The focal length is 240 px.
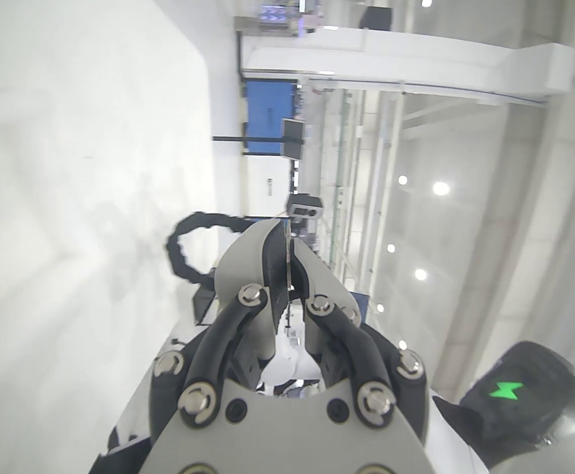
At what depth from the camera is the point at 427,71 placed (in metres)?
3.477

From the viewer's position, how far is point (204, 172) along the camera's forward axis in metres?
0.689

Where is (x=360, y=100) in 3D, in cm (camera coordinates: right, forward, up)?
(147.2, 480.7, 274.0)

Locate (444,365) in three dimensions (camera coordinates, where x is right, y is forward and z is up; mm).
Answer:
(2778, 4180, -2264)

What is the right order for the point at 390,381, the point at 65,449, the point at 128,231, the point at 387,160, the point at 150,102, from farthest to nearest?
the point at 387,160 → the point at 150,102 → the point at 128,231 → the point at 65,449 → the point at 390,381

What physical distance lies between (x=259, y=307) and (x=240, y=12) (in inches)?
198.71

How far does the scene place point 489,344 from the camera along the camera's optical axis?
11.811 ft

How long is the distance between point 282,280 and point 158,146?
42.4 centimetres

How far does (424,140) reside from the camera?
450.6cm

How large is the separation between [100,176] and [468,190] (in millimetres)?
4778

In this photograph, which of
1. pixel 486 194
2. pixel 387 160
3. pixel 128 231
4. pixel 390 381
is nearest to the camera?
pixel 390 381

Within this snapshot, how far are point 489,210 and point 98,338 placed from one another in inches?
184.92

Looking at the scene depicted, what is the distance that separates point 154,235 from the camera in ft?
1.408

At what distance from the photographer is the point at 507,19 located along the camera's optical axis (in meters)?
2.982

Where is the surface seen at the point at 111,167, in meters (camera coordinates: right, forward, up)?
(-0.230, 0.306, 0.091)

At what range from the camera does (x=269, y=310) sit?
0.092 m

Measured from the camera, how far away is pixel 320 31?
3.564 m

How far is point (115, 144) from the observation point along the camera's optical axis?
0.312 metres

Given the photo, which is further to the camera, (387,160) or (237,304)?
(387,160)

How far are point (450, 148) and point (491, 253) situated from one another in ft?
6.127

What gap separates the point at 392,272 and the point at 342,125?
3.320 metres

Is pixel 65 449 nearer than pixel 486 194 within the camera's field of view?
Yes

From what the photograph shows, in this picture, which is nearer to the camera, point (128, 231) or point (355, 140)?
point (128, 231)
